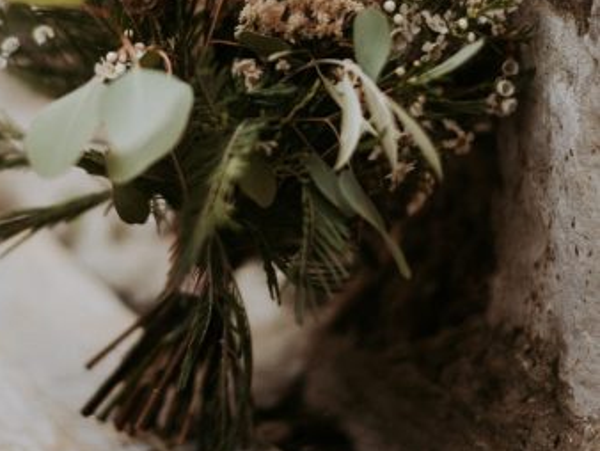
Say whether the pine sprig at pixel (7, 233) is located less than 2000 mm from the camera that shot this. Reply YES or NO.

YES.

Which of these is closer to the viewer: the spot at pixel (512, 290) or the pointed green leaf at pixel (142, 119)?

The pointed green leaf at pixel (142, 119).

Roughly how far is the pine sprig at pixel (7, 233) from the pointed green leaf at pixel (142, 119) in the actual scene? Report lengths in millimetres.

226 mm.

Distance from the spot at pixel (567, 391) to the spot at pixel (496, 45)? Report lengths in millimetres.

186 mm.

What depth does the camera see the spot at pixel (522, 325) at? Report lengths in millimetres.

1011 mm.

Guess how far the spot at pixel (496, 45) is from the lens. Report lengths in millimetres.

999 mm.

Tell me the distance between the spot at pixel (522, 325) and the spot at pixel (512, 290). Report lengths in millimetres.

25 mm.

